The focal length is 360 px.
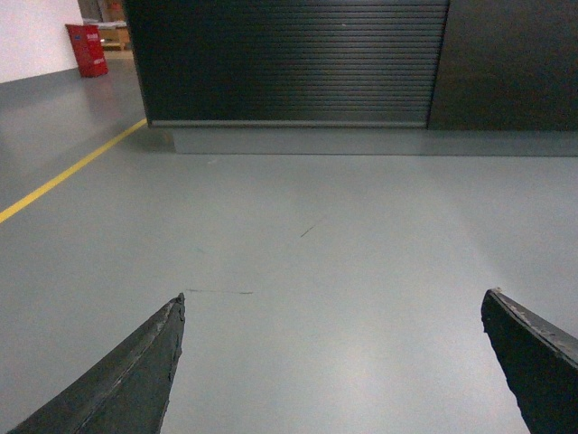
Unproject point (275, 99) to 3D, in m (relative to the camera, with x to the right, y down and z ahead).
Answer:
(-0.095, -0.571, 1.657)

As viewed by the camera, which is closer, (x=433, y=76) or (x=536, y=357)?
(x=536, y=357)

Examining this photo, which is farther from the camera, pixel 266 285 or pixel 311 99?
pixel 311 99

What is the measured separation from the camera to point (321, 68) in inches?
62.46

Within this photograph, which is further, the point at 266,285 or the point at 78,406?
the point at 266,285

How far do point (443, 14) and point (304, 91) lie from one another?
0.639 metres

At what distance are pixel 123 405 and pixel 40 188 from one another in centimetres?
182.8

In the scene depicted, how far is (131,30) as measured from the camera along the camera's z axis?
152.4cm

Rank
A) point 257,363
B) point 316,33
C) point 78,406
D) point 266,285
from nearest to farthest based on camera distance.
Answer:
point 78,406
point 257,363
point 266,285
point 316,33

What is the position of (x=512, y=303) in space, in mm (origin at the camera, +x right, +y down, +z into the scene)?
(55, 20, 91)

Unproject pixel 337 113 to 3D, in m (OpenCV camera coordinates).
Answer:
(0.188, -0.511, 1.678)

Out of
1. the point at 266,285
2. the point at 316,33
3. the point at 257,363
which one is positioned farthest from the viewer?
the point at 316,33

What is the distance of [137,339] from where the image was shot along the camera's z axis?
0.269 feet

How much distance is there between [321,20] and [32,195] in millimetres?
1398

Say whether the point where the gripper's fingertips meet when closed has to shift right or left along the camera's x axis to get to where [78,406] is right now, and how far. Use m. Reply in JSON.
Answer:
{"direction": "left", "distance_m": 0.049}

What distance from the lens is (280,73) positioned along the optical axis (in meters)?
1.604

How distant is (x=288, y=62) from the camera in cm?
158.1

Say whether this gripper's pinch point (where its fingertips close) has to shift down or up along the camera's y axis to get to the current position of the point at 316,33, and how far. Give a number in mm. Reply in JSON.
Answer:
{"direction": "up", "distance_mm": 823}

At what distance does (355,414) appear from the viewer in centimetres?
69.4

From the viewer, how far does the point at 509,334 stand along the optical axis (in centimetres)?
8.7

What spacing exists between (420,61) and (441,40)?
0.111 meters

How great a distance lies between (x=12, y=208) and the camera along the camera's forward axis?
4.560 ft

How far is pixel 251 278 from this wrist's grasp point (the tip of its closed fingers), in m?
0.954

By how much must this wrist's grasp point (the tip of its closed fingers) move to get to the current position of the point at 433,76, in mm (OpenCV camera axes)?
(587, -669, 1482)

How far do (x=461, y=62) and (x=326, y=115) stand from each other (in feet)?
2.010

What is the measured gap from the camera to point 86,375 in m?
0.072

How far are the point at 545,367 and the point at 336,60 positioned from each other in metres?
1.669
